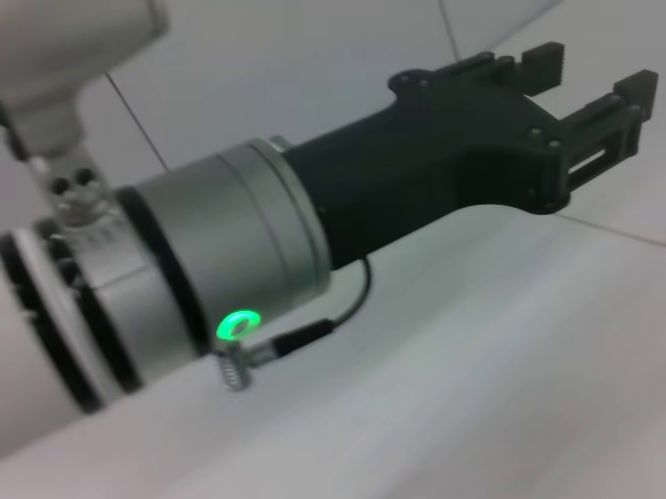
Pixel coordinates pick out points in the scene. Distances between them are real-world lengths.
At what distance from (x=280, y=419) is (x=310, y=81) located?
1.419 ft

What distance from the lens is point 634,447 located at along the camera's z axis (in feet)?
1.060

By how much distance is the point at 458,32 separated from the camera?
813 millimetres

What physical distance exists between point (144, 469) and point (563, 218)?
0.362 meters

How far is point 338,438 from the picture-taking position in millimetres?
402

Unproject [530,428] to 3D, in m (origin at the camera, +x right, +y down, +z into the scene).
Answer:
(0.107, 0.100, 0.355)

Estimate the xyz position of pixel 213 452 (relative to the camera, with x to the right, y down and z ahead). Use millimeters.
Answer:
(-86, 139, 436)

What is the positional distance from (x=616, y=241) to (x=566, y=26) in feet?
1.420

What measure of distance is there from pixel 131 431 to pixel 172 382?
0.050 metres

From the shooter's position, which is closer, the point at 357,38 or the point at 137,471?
the point at 137,471

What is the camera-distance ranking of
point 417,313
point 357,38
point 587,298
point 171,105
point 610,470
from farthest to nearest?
1. point 357,38
2. point 171,105
3. point 417,313
4. point 587,298
5. point 610,470

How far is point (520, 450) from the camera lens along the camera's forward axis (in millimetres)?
346

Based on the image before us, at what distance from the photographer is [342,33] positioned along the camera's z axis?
73.3cm

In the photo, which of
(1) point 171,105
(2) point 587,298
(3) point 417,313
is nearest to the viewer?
(2) point 587,298

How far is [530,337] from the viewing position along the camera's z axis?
408 millimetres

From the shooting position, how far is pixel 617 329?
388 millimetres

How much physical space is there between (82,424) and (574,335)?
1.271ft

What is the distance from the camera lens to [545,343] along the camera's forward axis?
399mm

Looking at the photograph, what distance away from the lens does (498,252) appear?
1.602 ft

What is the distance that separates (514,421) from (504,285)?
0.394 feet

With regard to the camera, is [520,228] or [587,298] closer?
[587,298]

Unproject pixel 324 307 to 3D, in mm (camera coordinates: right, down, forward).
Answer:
(-12, 47, 519)

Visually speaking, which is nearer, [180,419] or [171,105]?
[180,419]
